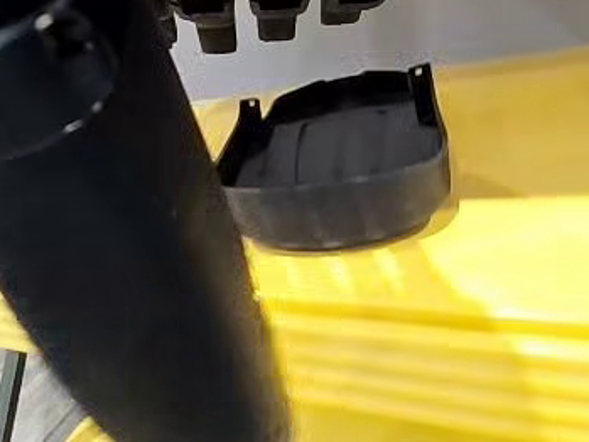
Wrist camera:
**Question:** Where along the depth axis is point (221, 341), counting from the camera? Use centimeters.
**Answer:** Approximately 7.3 centimeters.

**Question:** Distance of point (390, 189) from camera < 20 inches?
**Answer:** Yes.

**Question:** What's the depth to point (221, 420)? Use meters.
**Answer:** Approximately 0.078 meters.

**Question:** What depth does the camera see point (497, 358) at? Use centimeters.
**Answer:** Approximately 21.4 centimeters.

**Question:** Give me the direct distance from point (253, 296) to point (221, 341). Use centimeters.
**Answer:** Approximately 0.9 centimeters.

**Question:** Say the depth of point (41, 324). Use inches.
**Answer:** Approximately 2.5 inches.

